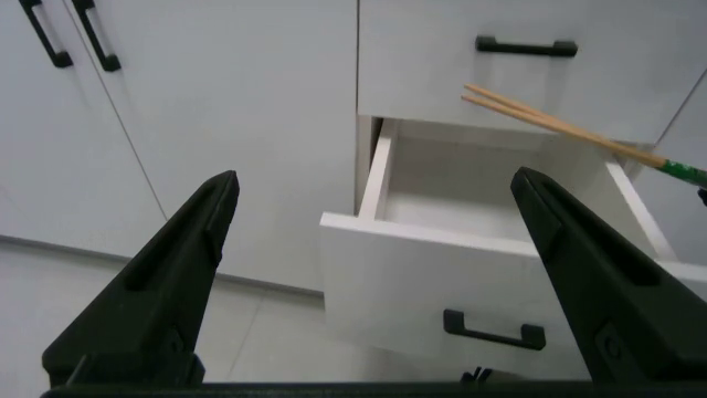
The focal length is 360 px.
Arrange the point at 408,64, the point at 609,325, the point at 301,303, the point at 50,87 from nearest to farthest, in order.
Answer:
the point at 609,325
the point at 408,64
the point at 50,87
the point at 301,303

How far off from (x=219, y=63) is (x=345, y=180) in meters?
0.238

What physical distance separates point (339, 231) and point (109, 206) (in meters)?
0.604

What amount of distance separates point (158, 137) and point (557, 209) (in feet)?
1.993

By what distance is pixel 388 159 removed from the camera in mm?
488

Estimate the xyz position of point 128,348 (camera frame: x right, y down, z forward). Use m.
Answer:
(-0.041, 0.026, 0.065)

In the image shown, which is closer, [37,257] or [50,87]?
[50,87]

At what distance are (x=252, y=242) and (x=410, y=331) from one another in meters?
0.393

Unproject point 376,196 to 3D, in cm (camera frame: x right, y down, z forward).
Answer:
(2.8, -1.0, 42.2)

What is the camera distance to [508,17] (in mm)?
380

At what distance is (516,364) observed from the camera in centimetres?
41.4

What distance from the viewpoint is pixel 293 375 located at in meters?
0.741

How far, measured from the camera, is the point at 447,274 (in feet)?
1.106

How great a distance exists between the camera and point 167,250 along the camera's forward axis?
9.1 centimetres

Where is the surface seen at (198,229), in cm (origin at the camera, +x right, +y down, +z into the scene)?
(-4.2, 0.7, 9.7)

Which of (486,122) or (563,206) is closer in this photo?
(563,206)

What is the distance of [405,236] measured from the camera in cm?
32.0

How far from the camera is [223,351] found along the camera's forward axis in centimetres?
77.4

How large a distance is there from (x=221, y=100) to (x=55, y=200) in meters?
0.499

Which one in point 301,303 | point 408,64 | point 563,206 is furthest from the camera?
point 301,303

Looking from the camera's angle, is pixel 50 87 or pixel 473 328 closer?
pixel 473 328

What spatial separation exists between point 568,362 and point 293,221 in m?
0.445

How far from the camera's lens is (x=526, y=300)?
1.112ft
